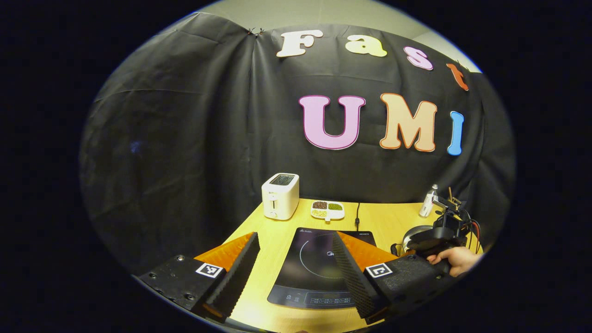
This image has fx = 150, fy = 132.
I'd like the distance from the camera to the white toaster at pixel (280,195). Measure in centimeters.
About 55.9 cm
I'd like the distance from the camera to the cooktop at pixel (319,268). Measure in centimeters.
About 30.6 cm
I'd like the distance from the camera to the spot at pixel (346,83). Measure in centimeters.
About 60.0 cm
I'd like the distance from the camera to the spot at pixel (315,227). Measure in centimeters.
About 55.0 cm
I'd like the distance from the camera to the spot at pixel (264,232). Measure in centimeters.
About 50.6 cm
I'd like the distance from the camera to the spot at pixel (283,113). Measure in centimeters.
About 75.6 cm
